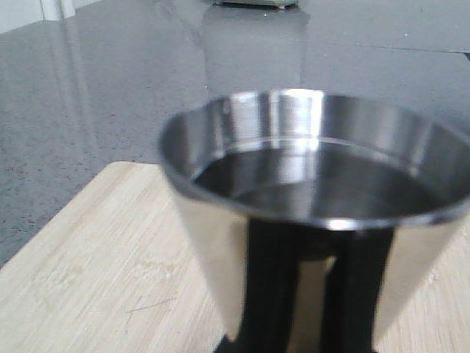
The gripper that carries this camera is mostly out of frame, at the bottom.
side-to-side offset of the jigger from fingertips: 0.5 cm right
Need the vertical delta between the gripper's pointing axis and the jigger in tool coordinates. 4.2 cm up
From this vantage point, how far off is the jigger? 9.0 cm
